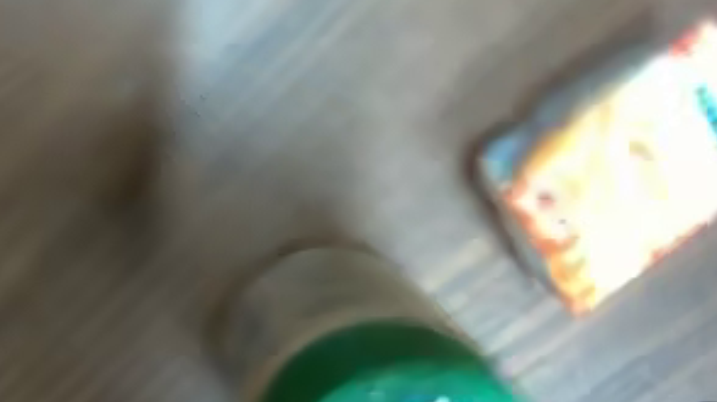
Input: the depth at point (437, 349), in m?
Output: Approximately 0.176 meters.
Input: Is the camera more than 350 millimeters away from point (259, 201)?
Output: Nope
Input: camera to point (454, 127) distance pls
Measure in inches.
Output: Looks like 9.7 inches.
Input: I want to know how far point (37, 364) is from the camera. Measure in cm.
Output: Roughly 23.0 centimeters from the viewpoint.
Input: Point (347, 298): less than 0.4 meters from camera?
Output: Yep
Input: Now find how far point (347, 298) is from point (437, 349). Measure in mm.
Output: ~30 millimeters
